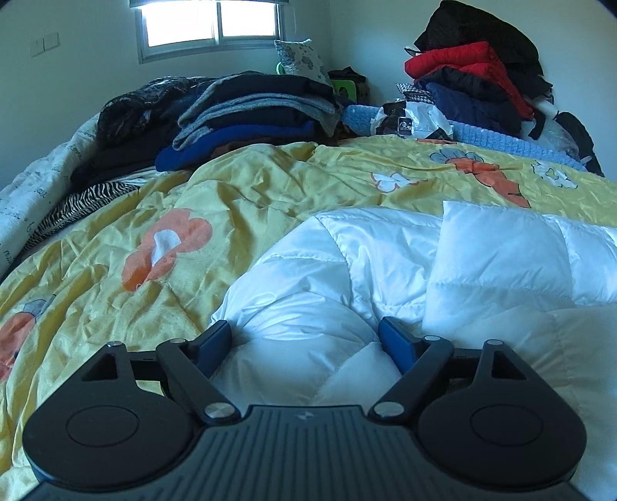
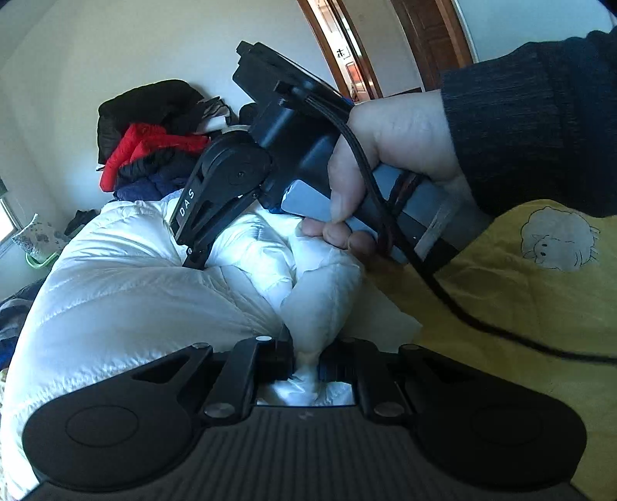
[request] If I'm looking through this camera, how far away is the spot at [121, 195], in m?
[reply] 1.37 meters
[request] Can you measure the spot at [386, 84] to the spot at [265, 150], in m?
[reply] 3.41 meters
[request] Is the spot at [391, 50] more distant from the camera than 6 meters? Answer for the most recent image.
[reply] no
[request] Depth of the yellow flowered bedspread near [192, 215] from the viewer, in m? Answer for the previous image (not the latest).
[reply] 0.23 meters
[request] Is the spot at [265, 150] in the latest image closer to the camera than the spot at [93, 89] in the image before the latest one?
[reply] yes
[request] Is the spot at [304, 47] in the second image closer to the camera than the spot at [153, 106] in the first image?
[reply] no
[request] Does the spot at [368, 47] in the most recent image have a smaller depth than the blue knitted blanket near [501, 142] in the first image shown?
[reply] no
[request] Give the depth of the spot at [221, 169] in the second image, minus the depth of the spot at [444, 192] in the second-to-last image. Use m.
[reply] -0.12 meters
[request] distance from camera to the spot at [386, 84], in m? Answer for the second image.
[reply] 2.80 meters
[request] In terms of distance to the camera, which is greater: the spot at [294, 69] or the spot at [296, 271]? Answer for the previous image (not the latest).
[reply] the spot at [294, 69]
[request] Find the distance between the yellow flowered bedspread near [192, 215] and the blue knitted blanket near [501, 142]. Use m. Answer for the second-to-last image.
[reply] 0.62 meters
